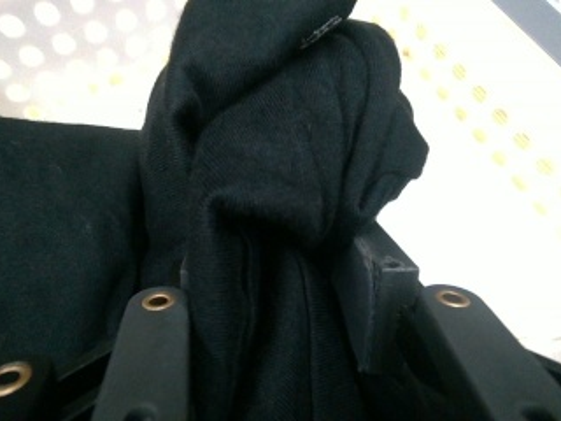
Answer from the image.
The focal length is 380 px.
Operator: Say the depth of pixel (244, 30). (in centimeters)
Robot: Approximately 7.4 centimeters.
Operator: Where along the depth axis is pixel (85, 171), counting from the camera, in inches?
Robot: That's 5.7 inches.
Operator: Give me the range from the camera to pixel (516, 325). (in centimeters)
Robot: The depth is 18.7 centimeters.
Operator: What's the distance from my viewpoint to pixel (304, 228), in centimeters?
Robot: 7.6 centimeters.
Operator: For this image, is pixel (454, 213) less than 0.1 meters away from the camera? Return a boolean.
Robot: False
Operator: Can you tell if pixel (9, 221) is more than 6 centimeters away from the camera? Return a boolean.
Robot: True
